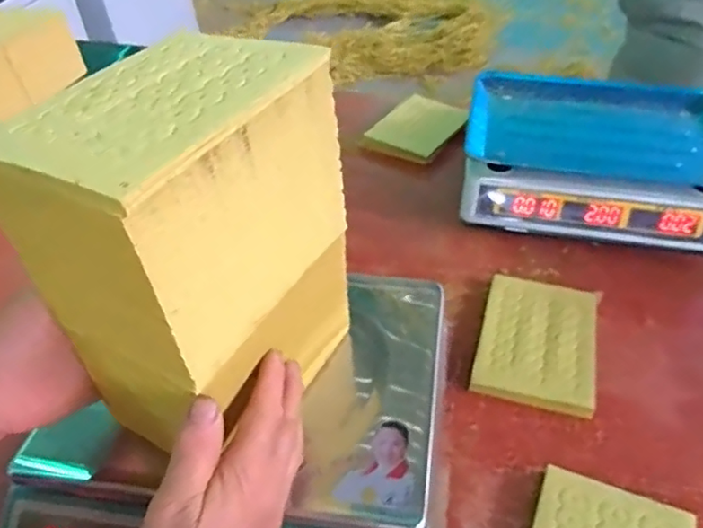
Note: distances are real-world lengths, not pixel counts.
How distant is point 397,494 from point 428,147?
1.924 feet

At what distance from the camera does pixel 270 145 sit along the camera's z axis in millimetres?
308

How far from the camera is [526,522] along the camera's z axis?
0.45 metres

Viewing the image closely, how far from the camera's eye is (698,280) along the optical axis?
64.9 centimetres

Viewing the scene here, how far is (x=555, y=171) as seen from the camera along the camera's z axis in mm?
667

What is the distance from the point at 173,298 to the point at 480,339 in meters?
0.38

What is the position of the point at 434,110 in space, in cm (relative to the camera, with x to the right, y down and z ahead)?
(13.3, -24.6, 90.8)

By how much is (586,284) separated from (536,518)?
301 mm

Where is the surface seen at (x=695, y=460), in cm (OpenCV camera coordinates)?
(29.9, 17.0, 47.7)

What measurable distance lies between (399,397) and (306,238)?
0.558ft

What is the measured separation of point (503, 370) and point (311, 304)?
0.798 feet

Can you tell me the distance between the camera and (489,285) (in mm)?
644

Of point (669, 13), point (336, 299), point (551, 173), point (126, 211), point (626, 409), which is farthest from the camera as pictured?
point (669, 13)

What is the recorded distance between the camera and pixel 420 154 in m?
0.85

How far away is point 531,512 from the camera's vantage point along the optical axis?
459mm

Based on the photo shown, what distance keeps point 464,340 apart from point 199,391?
1.141ft

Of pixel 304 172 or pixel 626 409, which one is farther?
pixel 626 409

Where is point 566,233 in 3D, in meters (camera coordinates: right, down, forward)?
(0.263, -0.038, 0.684)

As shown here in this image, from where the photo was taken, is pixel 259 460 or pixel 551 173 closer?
pixel 259 460

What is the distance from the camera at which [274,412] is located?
0.34 m

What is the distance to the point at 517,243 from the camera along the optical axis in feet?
2.30

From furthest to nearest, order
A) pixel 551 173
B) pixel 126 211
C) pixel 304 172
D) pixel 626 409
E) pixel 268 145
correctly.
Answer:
1. pixel 551 173
2. pixel 626 409
3. pixel 304 172
4. pixel 268 145
5. pixel 126 211

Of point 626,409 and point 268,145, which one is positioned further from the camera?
point 626,409
